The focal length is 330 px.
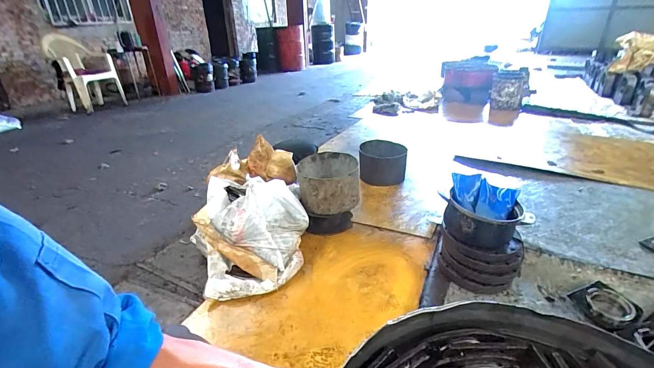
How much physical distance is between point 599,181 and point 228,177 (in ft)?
6.42

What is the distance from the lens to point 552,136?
237.4 cm

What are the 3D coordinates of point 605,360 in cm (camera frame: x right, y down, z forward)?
(43.9, 27.8, 51.7)

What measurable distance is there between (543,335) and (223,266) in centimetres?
98.0

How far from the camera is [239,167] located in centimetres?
148.0

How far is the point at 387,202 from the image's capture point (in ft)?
5.69

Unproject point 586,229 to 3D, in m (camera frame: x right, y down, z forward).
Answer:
(1.133, 0.200, 1.431)

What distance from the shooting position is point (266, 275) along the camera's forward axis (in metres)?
1.24

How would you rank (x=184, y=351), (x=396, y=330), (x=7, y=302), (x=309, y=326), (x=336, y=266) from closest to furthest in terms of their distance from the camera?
1. (x=7, y=302)
2. (x=184, y=351)
3. (x=396, y=330)
4. (x=309, y=326)
5. (x=336, y=266)

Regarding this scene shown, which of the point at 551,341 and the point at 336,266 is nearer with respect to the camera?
the point at 551,341

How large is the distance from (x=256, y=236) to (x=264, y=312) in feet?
0.91

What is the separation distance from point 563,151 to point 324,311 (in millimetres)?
1973

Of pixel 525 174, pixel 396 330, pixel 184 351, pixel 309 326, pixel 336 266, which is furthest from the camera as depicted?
pixel 525 174

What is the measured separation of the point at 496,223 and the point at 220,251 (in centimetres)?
95.9

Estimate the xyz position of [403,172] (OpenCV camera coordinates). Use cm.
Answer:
(43.7, -6.3, 187.9)

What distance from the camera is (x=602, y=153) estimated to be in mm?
2128

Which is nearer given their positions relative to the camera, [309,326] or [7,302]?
[7,302]

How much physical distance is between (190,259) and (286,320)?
1.702ft

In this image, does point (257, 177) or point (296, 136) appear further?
point (296, 136)

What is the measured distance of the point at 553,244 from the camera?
52.27 inches

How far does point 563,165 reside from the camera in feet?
6.44

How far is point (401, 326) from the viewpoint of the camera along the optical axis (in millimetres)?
558

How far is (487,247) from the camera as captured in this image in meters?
1.07
